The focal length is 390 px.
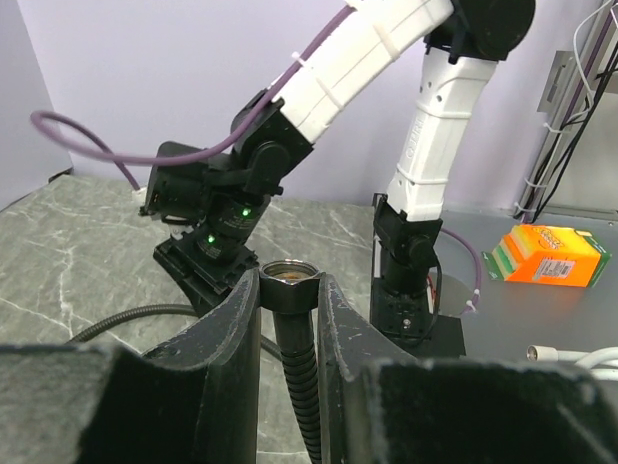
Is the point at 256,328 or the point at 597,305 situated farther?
the point at 597,305

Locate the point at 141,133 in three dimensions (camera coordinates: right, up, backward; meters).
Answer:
(-0.363, 0.213, -0.847)

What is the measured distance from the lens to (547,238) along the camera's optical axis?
1.995ft

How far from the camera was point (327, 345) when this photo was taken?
85mm

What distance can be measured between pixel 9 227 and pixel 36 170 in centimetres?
18.2

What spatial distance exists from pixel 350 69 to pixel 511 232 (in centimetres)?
43.5

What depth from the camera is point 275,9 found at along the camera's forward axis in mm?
674

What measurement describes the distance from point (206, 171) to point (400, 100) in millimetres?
473

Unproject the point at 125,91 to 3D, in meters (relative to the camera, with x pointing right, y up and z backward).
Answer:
(-0.376, 0.288, -0.799)

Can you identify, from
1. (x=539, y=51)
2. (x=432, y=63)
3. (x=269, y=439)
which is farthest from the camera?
(x=539, y=51)

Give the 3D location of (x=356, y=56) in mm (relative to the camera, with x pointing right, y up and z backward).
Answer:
(44, 162, -362)

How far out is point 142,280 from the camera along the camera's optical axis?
607 millimetres

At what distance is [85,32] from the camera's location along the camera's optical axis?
74.5 cm

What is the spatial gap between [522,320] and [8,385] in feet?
2.075

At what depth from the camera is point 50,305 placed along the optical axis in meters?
0.558

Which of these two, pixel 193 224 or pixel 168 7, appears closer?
pixel 193 224

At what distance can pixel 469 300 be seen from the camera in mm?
581

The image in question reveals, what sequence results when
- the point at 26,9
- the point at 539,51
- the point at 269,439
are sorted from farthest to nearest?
the point at 26,9, the point at 539,51, the point at 269,439

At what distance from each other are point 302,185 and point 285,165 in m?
0.479

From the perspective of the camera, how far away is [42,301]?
0.563 metres

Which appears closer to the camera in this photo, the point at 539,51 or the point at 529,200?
the point at 539,51

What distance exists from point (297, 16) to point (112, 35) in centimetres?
36.0

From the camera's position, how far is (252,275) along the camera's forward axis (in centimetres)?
13.4
